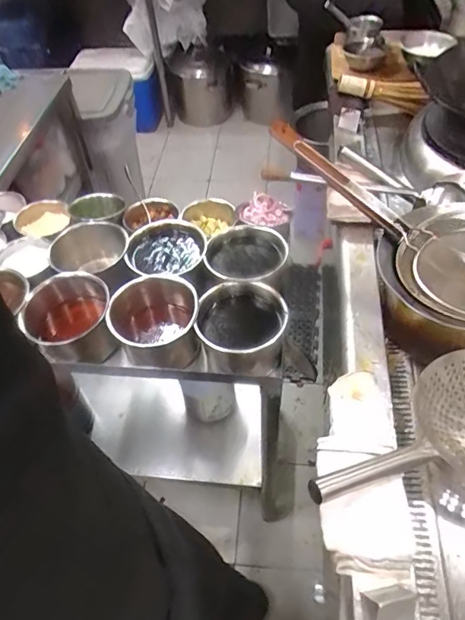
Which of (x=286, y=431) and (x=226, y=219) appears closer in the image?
(x=226, y=219)

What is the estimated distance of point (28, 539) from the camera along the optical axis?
25.2 cm

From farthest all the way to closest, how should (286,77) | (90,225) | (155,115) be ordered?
1. (155,115)
2. (286,77)
3. (90,225)

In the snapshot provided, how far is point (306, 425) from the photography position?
1582 mm

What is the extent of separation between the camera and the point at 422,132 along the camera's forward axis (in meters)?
1.203

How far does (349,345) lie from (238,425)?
1.864 ft

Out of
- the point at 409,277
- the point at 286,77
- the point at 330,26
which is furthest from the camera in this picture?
the point at 286,77

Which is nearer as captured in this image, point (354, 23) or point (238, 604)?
point (238, 604)

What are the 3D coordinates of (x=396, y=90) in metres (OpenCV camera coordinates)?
(0.439, -0.585, 1.280)

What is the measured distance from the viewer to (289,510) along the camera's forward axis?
4.822ft

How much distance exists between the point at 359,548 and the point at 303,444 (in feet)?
3.093

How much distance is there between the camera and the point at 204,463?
1303 mm

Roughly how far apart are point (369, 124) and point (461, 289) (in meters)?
0.877

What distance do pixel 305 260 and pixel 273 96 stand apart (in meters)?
1.098

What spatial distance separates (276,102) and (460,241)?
199.0cm

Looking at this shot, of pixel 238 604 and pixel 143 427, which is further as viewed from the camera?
pixel 143 427

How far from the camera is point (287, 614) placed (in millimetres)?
1227

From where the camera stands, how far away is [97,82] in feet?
5.392

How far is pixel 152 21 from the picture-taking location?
7.840 ft

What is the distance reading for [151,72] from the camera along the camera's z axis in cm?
260.6

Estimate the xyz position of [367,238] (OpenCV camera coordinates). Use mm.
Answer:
(284, -150, 1011)

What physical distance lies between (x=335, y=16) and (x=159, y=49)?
4.213ft

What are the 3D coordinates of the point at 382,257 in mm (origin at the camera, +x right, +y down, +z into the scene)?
(256, -89, 819)
